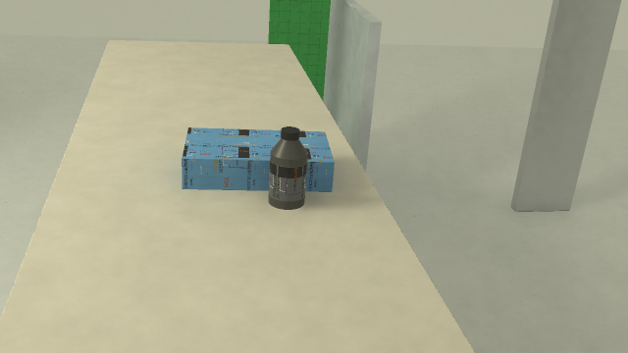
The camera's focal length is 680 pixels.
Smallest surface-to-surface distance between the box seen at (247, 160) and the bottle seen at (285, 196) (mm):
9
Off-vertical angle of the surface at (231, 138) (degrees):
90
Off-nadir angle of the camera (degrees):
66
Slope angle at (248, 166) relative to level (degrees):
90
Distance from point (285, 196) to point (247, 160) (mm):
98
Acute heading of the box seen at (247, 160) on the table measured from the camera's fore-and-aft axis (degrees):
83
